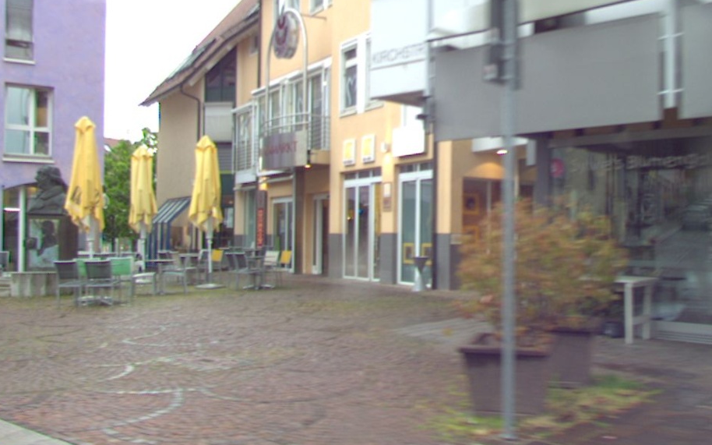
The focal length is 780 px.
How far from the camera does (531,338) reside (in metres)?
9.42

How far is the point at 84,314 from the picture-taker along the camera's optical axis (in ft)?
44.7

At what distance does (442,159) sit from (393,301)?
368 cm

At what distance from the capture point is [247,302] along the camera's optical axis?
50.4 ft

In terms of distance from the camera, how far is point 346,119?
69.3ft

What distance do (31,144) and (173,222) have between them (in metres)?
8.82

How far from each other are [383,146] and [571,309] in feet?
43.9

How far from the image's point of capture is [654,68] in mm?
7028

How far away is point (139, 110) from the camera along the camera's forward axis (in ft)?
126

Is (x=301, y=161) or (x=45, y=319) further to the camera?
(x=301, y=161)

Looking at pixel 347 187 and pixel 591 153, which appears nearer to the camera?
pixel 591 153

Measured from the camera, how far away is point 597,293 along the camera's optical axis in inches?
232

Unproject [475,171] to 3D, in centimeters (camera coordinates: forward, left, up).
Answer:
(1695, -265, 111)

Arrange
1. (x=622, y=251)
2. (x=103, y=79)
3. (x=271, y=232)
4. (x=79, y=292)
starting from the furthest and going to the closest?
(x=271, y=232) > (x=103, y=79) > (x=79, y=292) > (x=622, y=251)

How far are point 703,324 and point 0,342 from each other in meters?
8.82

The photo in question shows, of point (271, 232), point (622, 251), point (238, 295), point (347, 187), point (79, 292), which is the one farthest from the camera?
point (271, 232)

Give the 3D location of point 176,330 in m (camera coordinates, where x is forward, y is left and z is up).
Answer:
(11.23, 2.49, -1.48)

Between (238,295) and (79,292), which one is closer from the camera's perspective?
(79,292)

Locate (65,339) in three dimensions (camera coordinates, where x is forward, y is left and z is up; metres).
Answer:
(10.73, 3.82, -1.50)

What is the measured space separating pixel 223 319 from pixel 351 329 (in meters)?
2.30

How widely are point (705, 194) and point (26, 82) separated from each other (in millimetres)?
20831

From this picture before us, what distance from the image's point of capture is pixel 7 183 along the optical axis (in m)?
23.8

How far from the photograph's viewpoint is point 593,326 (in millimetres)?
6438
